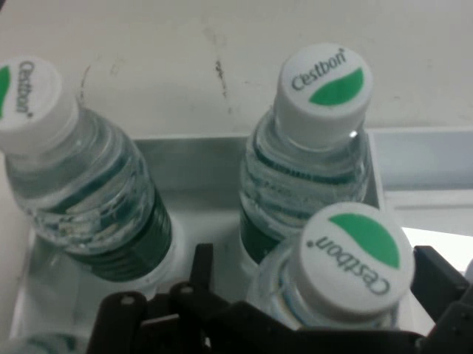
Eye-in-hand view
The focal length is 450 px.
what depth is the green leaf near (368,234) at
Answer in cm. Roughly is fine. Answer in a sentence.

The image puts the green leaf near (368,234) at a depth of 13 cm.

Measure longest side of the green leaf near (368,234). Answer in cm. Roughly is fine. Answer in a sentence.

Lengthwise, the green leaf near (368,234) comes in at around 2 cm.

